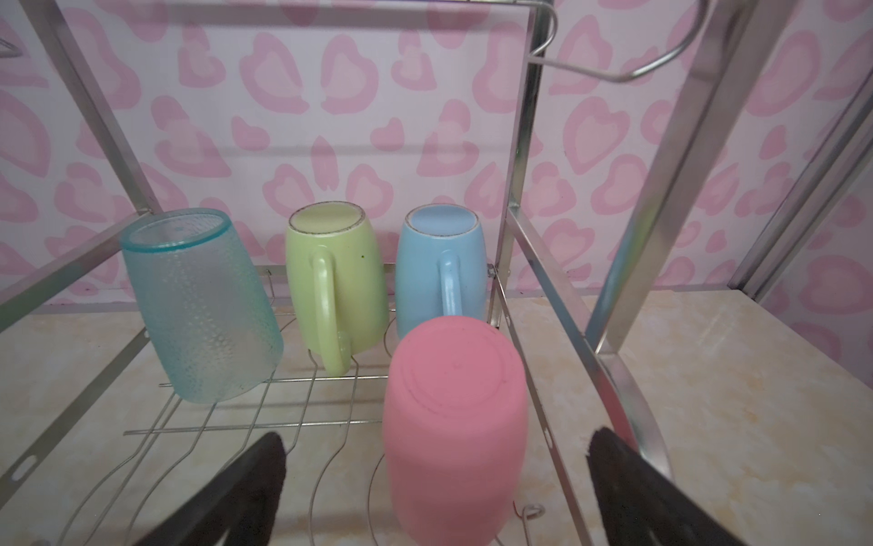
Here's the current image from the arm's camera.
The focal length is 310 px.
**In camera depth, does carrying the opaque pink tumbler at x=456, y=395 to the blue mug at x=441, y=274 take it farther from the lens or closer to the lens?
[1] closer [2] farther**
2

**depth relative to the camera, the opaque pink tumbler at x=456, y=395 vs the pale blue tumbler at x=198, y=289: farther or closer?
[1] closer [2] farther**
1

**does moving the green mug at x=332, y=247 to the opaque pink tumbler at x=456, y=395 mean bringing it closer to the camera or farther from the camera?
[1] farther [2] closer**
2

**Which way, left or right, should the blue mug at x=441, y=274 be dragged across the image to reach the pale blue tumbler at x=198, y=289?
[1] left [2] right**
1

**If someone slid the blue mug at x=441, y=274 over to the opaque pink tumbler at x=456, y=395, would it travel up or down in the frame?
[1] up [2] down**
2

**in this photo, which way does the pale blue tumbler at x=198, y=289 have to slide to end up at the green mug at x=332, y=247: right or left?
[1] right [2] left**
1

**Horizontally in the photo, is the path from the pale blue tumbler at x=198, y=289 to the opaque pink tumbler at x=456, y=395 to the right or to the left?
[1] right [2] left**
1

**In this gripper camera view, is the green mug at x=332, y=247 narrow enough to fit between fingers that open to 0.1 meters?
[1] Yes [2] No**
1

